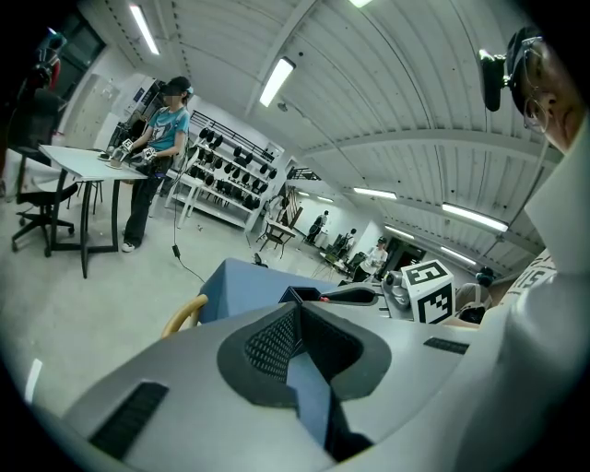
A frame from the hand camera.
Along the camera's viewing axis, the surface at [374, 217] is 4.5 meters out.
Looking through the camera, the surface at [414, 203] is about 2.8 meters away.
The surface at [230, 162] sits 2.7 meters from the camera.
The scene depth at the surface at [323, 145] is 3.0 meters.
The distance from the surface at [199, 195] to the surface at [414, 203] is 5.6 meters.
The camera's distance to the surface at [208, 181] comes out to 2.6 meters.
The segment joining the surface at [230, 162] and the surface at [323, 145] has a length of 2.2 meters.
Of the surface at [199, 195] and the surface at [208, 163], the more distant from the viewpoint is the surface at [199, 195].
